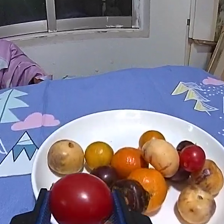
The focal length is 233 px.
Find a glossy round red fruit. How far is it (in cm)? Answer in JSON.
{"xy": [82, 203], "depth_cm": 10.4}
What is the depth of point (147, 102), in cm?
46.1
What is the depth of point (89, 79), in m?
0.55
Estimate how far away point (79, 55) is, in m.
1.32
